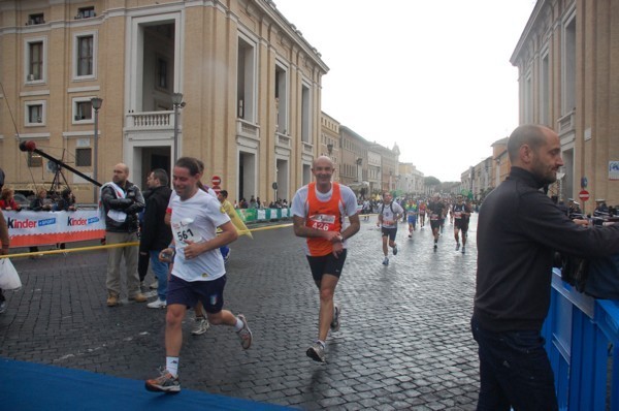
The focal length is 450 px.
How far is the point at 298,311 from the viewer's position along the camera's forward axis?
21.8 feet

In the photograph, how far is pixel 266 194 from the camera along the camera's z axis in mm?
37625

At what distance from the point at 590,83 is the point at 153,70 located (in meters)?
29.7

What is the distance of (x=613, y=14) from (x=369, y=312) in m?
27.1

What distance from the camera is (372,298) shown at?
24.8 feet

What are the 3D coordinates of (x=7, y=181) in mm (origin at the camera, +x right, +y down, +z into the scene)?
(-21040, -1690, 31672)

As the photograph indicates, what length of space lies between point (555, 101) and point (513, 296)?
3720 cm

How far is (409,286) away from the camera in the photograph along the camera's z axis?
875cm

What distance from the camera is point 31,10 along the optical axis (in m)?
33.3

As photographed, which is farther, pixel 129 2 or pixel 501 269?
pixel 129 2

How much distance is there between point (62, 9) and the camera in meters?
32.2

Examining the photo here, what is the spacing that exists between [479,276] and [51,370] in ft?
13.0

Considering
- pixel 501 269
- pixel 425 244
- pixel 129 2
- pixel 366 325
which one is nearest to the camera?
pixel 501 269

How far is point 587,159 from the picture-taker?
88.1 feet

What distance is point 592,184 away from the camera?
2562cm

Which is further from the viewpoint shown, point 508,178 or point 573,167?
point 573,167

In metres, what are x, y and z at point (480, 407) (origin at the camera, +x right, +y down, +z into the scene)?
(0.91, 1.07, 2.41)

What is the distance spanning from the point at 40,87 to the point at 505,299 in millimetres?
37906

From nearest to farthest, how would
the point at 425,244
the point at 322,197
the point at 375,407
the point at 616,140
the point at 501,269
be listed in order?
the point at 501,269 < the point at 375,407 < the point at 322,197 < the point at 425,244 < the point at 616,140

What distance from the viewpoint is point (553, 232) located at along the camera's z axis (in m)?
2.01

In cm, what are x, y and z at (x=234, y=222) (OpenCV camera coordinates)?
(-154, 35, 938)

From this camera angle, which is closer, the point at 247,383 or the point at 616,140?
the point at 247,383

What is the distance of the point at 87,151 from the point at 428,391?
32697mm
